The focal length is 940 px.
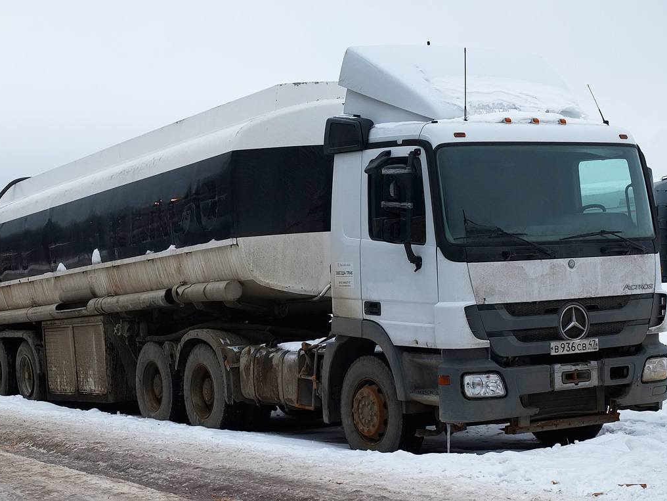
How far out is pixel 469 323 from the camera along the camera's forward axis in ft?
24.3

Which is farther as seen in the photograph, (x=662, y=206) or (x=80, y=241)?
(x=662, y=206)

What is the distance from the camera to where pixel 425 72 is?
28.3 ft

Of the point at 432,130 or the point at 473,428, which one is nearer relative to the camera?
the point at 432,130

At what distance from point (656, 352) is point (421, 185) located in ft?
8.25

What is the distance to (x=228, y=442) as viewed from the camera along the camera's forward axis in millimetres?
9316

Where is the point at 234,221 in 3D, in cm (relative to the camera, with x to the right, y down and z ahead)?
(-103, -30, 976)

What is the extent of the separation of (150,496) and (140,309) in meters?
5.80

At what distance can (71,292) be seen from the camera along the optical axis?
14.1 m

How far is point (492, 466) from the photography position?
6965 mm

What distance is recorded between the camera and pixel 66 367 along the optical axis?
1449 cm

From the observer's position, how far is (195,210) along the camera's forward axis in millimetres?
10544

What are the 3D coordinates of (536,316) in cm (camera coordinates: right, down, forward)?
(164, 53, 760)

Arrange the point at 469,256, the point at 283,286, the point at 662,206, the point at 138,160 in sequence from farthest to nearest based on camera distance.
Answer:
the point at 662,206, the point at 138,160, the point at 283,286, the point at 469,256

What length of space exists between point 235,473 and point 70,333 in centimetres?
755

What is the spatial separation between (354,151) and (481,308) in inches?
80.4

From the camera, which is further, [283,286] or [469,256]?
[283,286]

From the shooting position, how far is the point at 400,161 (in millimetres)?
7887

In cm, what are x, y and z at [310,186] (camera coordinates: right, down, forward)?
(-23, -66, 975)

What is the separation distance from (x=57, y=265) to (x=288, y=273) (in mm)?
5926

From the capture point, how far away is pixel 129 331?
1293cm

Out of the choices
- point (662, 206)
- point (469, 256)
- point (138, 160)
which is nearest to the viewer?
point (469, 256)

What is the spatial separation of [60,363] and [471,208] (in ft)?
30.4
